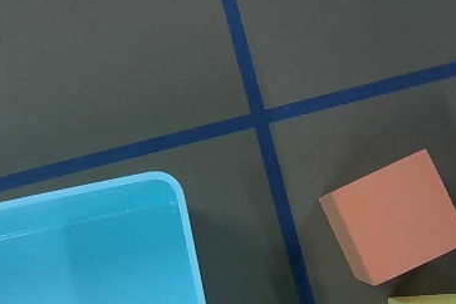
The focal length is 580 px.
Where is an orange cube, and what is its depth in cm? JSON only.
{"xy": [395, 220], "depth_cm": 34.5}
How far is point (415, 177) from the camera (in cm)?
34.7
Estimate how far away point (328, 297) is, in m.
0.402
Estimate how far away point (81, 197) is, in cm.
31.7
